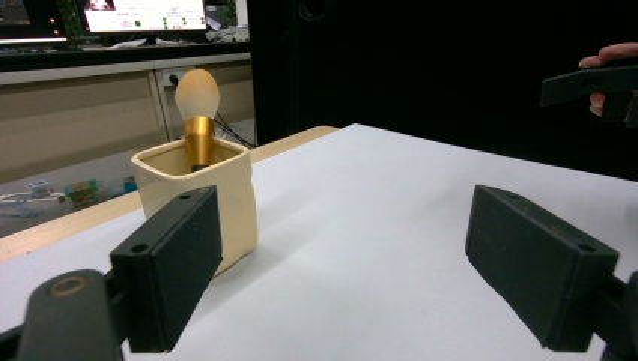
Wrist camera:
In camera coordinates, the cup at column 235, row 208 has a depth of 29 centimeters.
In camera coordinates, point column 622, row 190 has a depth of 46 centimeters.
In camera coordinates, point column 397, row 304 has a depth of 28 centimeters.
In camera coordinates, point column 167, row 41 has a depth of 179 centimeters.
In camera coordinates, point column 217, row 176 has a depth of 27 centimeters.
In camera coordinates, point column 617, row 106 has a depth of 30 centimeters.
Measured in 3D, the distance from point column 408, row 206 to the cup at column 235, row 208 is 23 centimeters.
